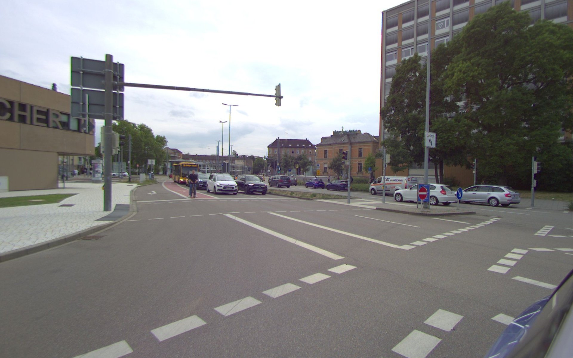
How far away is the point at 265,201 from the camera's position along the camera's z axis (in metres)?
17.0

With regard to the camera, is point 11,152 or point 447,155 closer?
point 11,152

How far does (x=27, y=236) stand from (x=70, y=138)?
22.0m

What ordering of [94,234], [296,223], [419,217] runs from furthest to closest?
1. [419,217]
2. [296,223]
3. [94,234]

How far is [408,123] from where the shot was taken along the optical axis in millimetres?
34165

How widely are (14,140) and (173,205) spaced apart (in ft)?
49.3

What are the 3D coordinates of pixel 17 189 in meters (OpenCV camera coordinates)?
(-18.59, 0.95, 20.79)

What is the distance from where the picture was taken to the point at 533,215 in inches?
561

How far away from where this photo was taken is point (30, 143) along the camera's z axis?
2160cm

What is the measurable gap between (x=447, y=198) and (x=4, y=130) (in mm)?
29515

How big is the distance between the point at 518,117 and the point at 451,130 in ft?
39.6

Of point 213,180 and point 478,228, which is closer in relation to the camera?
point 478,228

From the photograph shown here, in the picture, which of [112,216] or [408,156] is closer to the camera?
[112,216]

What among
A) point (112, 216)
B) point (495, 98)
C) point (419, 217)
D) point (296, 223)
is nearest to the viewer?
point (296, 223)

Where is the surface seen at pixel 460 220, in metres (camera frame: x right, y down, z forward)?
(6.78, 1.66, 11.31)

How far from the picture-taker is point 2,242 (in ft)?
20.4

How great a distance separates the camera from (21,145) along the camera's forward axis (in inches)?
826

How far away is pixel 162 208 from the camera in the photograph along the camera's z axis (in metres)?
13.2

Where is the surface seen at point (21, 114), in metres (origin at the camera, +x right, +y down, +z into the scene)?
(-18.43, -4.19, 20.92)

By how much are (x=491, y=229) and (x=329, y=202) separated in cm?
978

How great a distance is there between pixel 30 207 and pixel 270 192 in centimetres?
1725

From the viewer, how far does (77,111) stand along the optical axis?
12.0 m

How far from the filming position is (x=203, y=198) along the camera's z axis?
58.8ft
